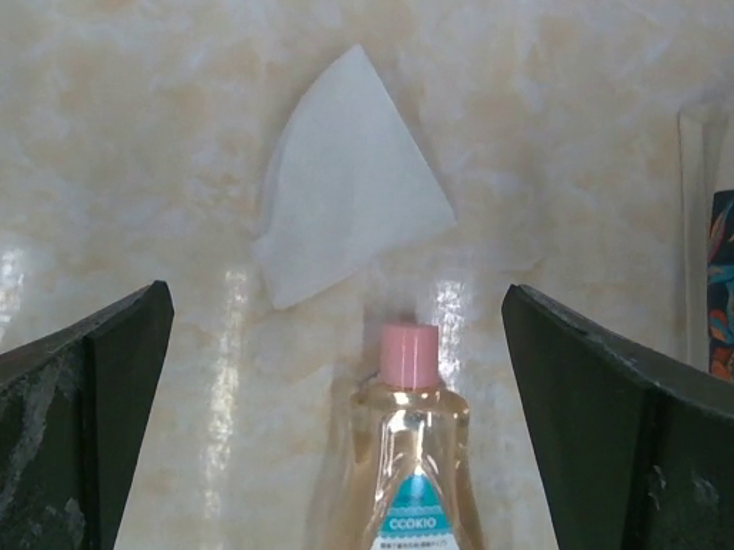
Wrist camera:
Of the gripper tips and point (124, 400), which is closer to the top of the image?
the gripper tips
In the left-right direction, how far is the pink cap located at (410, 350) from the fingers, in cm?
right 3
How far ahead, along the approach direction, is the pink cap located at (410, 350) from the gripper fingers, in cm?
5
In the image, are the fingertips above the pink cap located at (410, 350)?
yes
